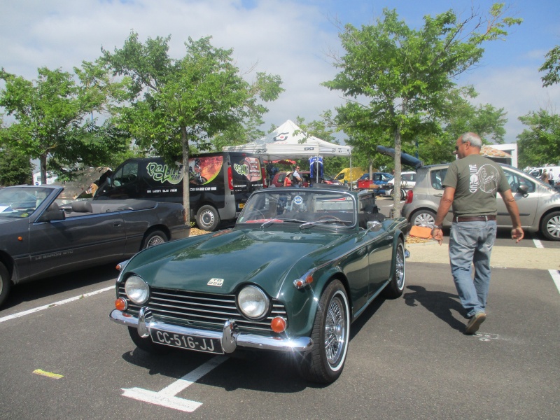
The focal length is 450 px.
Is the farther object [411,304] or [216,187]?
[216,187]

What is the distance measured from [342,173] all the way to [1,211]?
36.2m

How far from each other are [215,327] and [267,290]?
1.55 ft

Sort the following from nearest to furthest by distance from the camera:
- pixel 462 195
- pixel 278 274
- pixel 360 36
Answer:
1. pixel 278 274
2. pixel 462 195
3. pixel 360 36

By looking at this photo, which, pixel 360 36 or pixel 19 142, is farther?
pixel 19 142

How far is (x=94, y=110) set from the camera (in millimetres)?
14109

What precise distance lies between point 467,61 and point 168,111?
709 cm

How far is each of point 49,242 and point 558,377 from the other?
5723mm

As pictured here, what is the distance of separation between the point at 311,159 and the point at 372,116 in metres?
9.35

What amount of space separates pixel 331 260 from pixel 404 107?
7.60 m

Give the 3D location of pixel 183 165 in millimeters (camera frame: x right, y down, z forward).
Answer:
(-2684, -1230, 12391)

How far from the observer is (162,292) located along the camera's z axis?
3.27 meters

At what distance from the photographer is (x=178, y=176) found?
12.6m

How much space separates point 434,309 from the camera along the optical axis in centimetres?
506

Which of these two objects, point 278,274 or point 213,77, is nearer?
point 278,274

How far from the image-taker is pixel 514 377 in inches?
131

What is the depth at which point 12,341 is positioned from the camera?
428 centimetres

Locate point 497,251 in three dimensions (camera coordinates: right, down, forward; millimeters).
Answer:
(4161, 797, 8570)

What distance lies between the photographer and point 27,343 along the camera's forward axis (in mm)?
4219

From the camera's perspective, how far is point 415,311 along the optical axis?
4.98 metres

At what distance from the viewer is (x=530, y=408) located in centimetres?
287

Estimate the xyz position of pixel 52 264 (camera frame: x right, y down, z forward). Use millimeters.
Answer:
(-2988, 712, 5871)

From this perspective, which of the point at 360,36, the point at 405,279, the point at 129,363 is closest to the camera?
the point at 129,363
